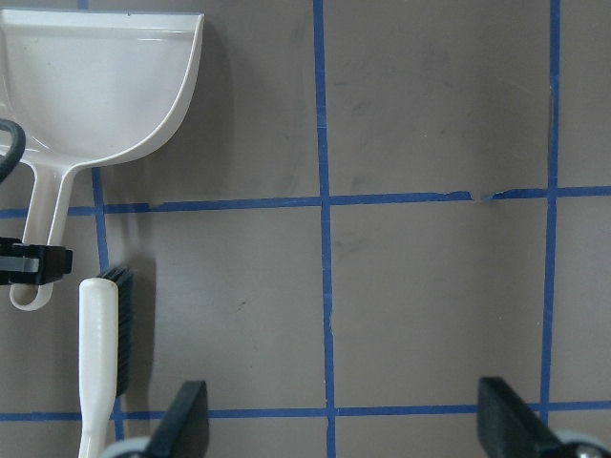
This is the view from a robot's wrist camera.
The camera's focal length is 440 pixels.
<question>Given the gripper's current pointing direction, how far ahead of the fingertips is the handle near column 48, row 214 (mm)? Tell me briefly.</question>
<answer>263 millimeters or so.</answer>
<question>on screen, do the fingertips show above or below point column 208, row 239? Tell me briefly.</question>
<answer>The fingertips appear below point column 208, row 239 in the camera image.</answer>
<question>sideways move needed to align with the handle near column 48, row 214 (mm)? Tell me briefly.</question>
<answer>Approximately 258 millimeters to the left.</answer>
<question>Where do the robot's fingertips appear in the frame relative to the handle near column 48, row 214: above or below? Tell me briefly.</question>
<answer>In the frame, the robot's fingertips are below the handle near column 48, row 214.</answer>
